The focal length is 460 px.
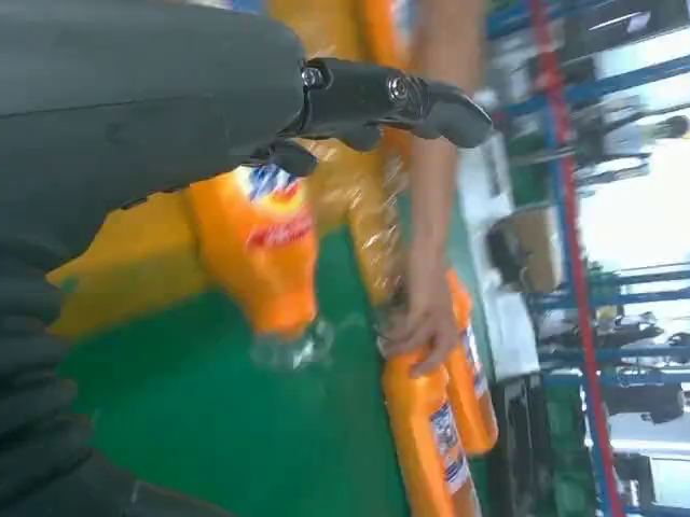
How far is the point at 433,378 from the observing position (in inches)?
19.24

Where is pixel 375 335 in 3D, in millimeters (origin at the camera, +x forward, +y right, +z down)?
(514, 35, 86)

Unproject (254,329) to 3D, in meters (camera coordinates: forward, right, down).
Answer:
(0.355, -0.067, 0.053)

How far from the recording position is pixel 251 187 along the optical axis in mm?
322

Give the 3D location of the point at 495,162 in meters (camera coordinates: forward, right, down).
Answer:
(1.210, 0.406, -0.260)

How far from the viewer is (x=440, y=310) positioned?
19.40 inches

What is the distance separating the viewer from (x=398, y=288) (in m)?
0.56

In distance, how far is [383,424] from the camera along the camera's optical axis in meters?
0.50

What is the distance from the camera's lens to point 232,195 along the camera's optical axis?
31.4cm

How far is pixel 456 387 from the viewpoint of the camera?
58.4cm

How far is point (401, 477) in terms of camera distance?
0.51 metres

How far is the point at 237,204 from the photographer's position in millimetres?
315
